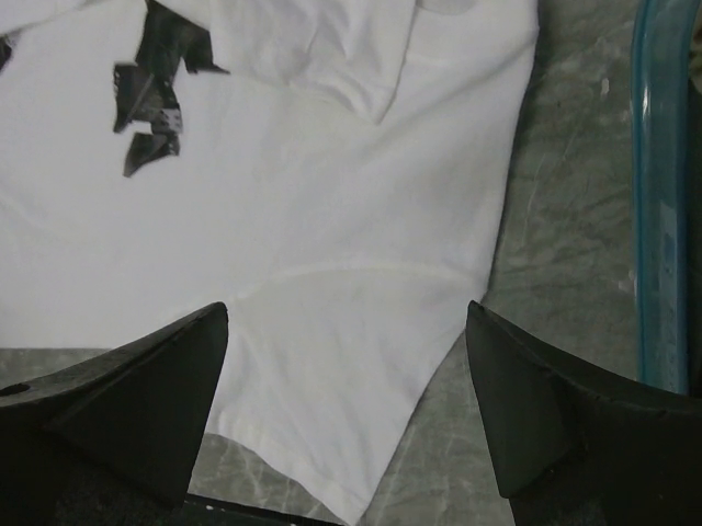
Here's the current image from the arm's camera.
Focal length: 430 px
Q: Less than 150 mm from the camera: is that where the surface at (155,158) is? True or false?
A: False
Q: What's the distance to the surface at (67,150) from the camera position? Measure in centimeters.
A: 33.4 cm, roughly.
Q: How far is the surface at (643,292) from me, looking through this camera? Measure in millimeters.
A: It's about 149 mm away.
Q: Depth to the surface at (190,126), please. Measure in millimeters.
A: It's roughly 291 mm from the lens.
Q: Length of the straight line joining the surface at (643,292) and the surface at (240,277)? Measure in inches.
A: Looks like 9.3 in.
